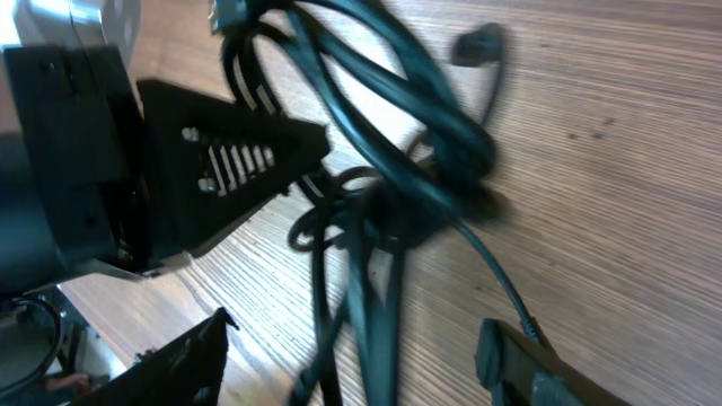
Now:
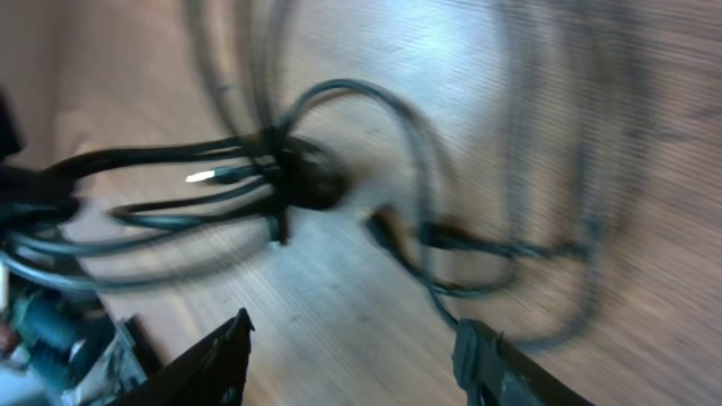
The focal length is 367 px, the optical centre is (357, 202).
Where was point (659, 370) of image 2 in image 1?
[613, 278]
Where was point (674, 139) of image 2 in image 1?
[598, 137]
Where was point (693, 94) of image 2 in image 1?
[603, 112]
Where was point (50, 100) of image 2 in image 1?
hidden
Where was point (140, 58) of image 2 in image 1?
hidden
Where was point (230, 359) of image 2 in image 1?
on the gripper
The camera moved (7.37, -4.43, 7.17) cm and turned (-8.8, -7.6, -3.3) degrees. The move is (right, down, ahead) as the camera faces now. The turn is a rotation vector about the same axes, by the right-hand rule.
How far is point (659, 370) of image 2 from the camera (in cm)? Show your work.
In image 1: (613, 278)
Lens distortion: small
With the camera's turn undone = (613, 278) rotated by (8.8, 7.6, 3.3) degrees = (682, 243)
Shift in y = 243 - 370 = -127 px
Pixels from centre = 243 - 202 = 41 px
Depth = (focal length * move down - pixels from centre * move ahead) / shift = (367 * (-4.43) - 41 * 7.17) / (-127) = (-1625.81 - 293.97) / (-127) = -1919.78 / (-127) = 15.1 cm
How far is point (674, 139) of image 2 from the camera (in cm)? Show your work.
In image 1: (598, 137)
Lens distortion: small
With the camera's turn undone = (598, 137) rotated by (8.8, 7.6, 3.3) degrees = (693, 84)
Shift in y = 84 - 139 = -55 px
Pixels from centre = 84 - 202 = -118 px
Depth = (focal length * move down - pixels from centre * move ahead) / shift = (367 * (-4.43) - (-118) * 7.17) / (-55) = (-1625.81 - (-846.06)) / (-55) = -779.75 / (-55) = 14.2 cm
